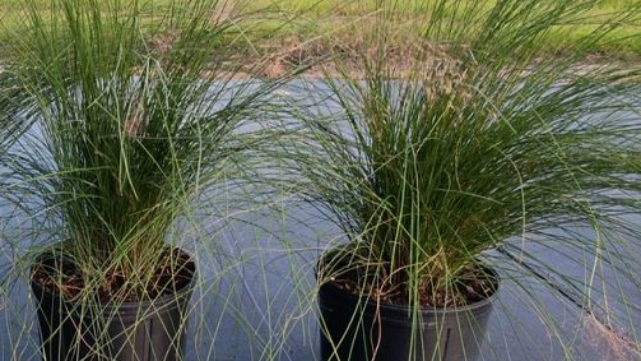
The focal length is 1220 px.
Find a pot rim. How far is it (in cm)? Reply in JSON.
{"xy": [407, 309], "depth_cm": 192.4}
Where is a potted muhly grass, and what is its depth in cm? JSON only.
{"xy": [125, 169], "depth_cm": 181.9}
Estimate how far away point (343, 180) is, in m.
1.943
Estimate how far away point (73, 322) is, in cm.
196.0
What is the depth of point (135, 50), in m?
1.907
